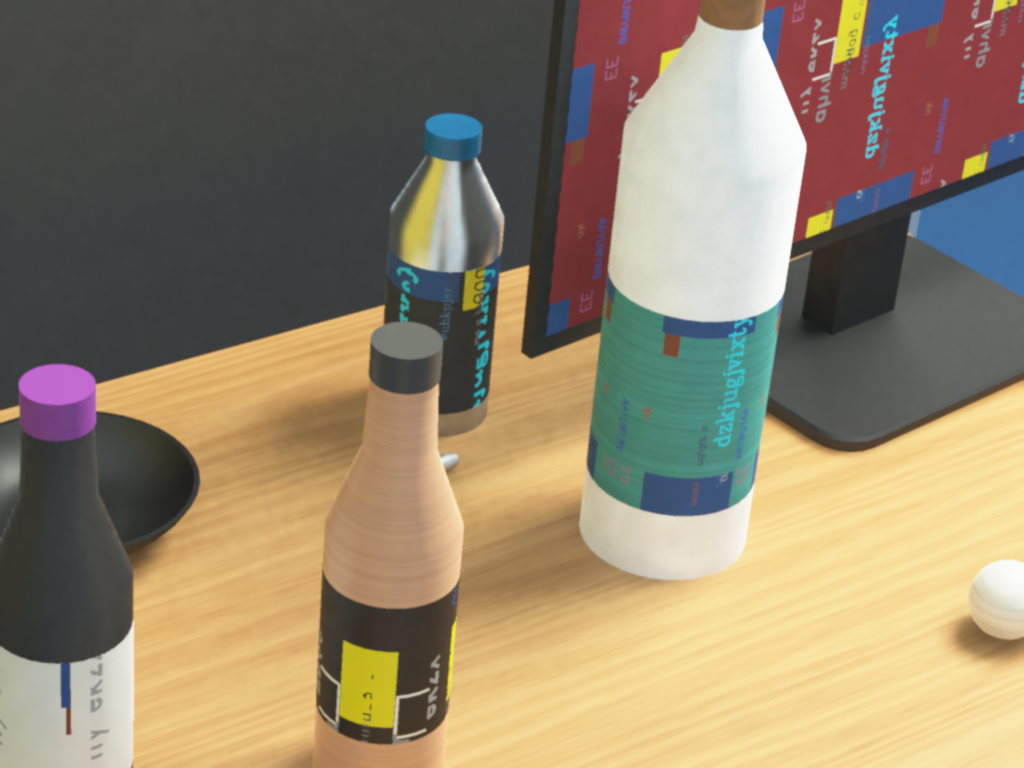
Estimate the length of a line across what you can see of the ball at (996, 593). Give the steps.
Actual size: about 3.7 cm
Edge pixels: (996, 562), (996, 637)
Apparent size = 637 - 562 = 75 px
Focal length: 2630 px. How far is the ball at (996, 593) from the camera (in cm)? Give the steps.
Depth = focal length * actual size / apparent size = 2630 * 3.7 / 75 = 129.7 cm
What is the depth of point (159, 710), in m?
1.232
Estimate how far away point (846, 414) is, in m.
1.483
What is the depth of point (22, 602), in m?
1.062
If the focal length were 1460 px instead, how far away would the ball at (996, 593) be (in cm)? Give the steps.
Depth = focal length * actual size / apparent size = 1460 * 3.7 / 75 = 72.0 cm
